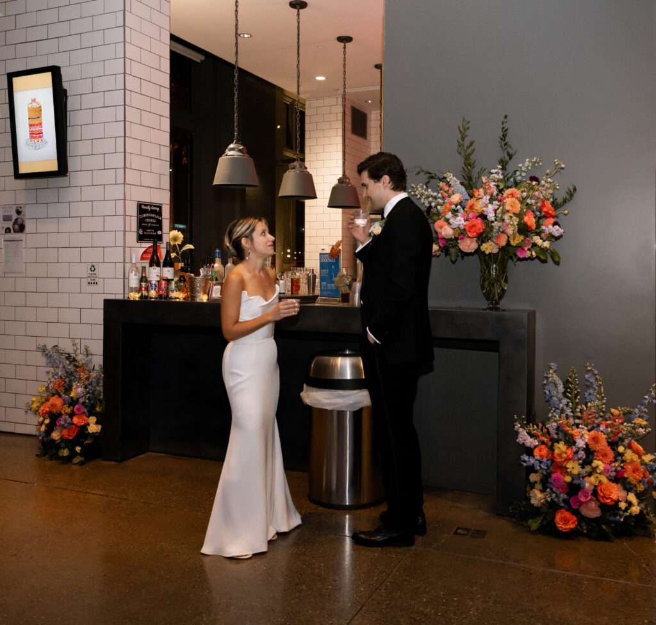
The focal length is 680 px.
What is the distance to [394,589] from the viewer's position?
266cm

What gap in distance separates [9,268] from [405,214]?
3701 millimetres

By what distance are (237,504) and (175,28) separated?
608cm

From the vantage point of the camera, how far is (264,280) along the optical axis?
3.20 meters

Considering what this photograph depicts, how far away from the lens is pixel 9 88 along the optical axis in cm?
507

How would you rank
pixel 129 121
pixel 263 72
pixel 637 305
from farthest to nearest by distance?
pixel 263 72 → pixel 129 121 → pixel 637 305

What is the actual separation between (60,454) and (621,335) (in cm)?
356

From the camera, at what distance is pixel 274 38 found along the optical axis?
768 cm

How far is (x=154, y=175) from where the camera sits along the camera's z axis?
506cm

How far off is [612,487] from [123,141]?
376 cm

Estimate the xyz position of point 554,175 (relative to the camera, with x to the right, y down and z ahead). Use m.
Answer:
(1.23, -0.74, 3.70)

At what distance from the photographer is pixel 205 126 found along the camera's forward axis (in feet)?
28.5

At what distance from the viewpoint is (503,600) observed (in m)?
2.57

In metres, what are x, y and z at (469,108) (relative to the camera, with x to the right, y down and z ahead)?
(0.81, -1.17, 3.91)

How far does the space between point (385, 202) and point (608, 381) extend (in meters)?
1.60

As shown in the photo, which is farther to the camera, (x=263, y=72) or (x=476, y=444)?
(x=263, y=72)

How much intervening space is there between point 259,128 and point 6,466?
6508 millimetres

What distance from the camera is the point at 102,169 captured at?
486 centimetres

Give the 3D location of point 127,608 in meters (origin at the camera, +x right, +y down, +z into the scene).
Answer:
(-0.74, 1.09, 2.51)

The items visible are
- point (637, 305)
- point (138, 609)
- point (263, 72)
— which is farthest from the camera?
point (263, 72)

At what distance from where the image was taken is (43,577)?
2777 millimetres

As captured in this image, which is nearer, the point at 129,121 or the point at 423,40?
the point at 423,40

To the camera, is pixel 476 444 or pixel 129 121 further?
pixel 129 121
